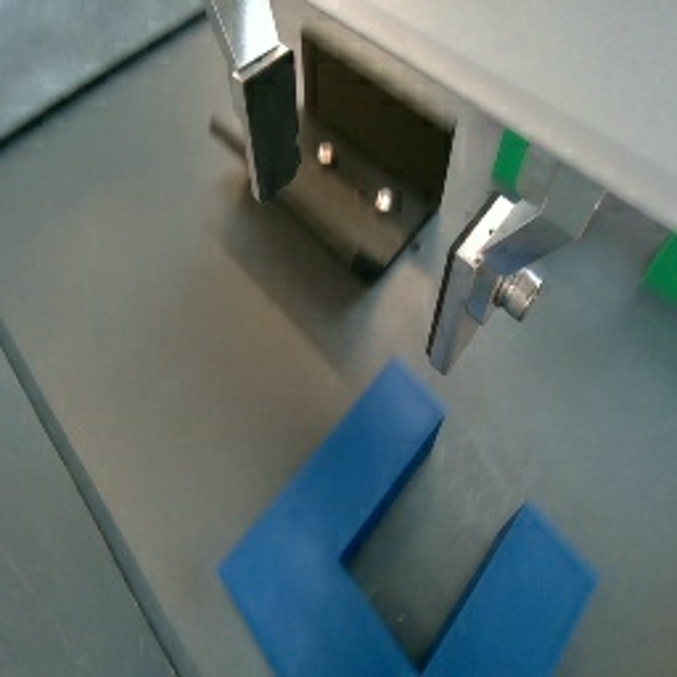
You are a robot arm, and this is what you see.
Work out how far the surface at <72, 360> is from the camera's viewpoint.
0.228 meters.

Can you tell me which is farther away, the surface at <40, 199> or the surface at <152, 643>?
The surface at <40, 199>.

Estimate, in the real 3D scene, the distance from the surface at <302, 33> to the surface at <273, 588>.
0.252 meters.

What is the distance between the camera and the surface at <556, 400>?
0.208 meters.

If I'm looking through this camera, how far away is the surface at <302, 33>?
0.272 meters.

